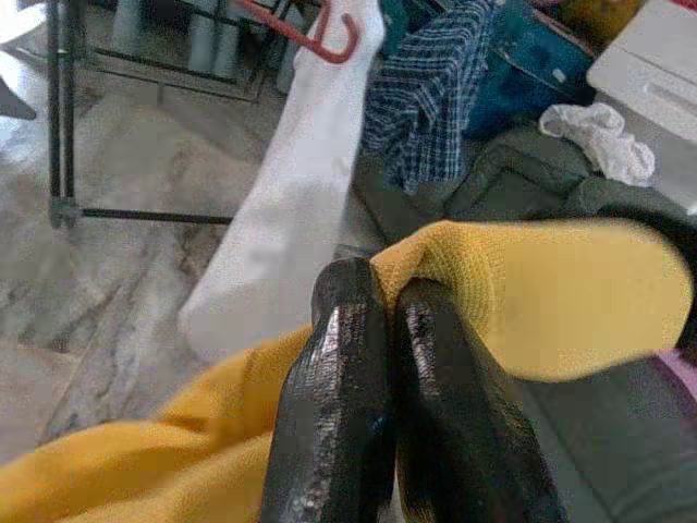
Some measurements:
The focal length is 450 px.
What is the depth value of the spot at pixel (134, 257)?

It's roughly 94.6 centimetres from the lens.

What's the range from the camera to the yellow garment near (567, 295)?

Around 10.9 centimetres.

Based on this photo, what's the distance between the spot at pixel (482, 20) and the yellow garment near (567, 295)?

About 47.4 centimetres.

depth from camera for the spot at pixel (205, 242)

It's roughly 105.1 centimetres from the lens.

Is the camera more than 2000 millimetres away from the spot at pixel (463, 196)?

no

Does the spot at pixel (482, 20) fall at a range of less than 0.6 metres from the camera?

yes

